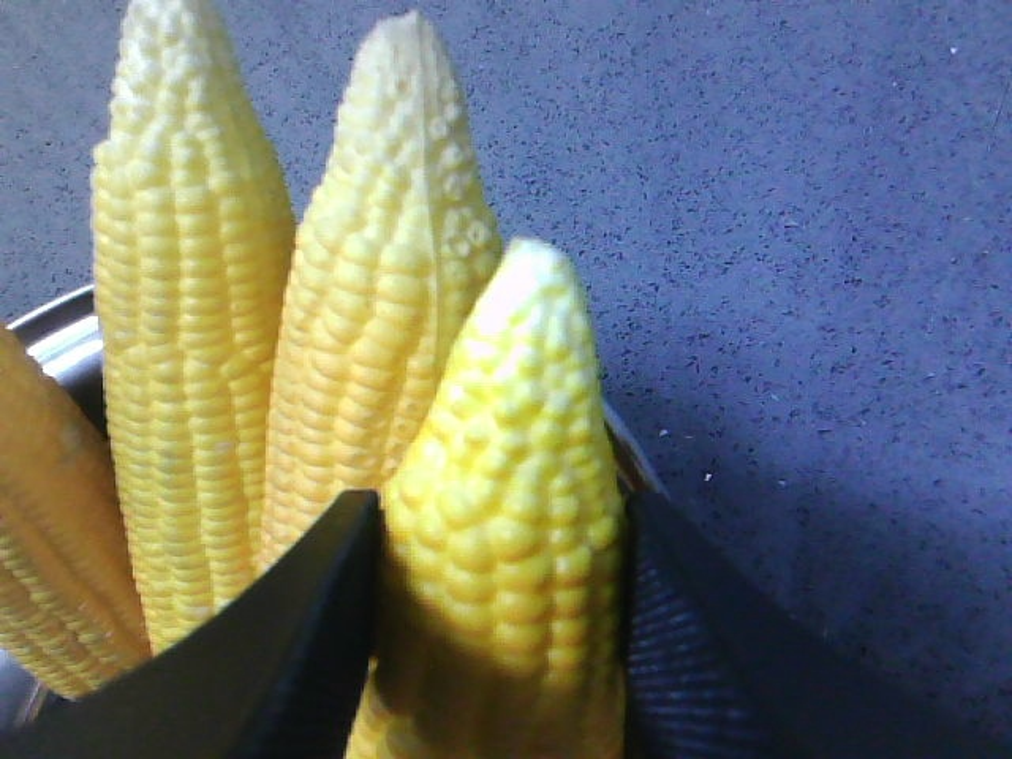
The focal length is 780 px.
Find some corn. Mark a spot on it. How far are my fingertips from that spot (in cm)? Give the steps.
Where the fingertips would meet: at (506, 552), depth ≈ 12.0 cm
Corn: at (497, 639), depth ≈ 10.4 cm
Ahead = object depth − fingertip depth = 10.4 − 12.0 = -1.6 cm
Right of the fingertips ≈ -0.1 cm
Down from the fingertips ≈ 0.7 cm
Distance = √(ahead² + right² + down²) = √((-1.6)² + (-0.1)² + 0.7²) = 1.7 cm
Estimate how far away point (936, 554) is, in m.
0.261
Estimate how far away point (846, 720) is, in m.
0.065
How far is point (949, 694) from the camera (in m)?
0.241
